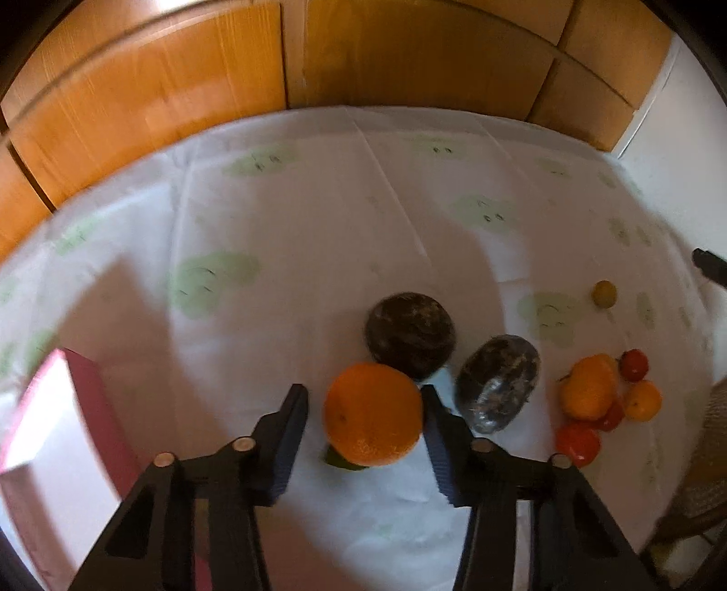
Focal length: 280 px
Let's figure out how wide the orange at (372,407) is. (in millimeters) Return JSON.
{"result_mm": 36}

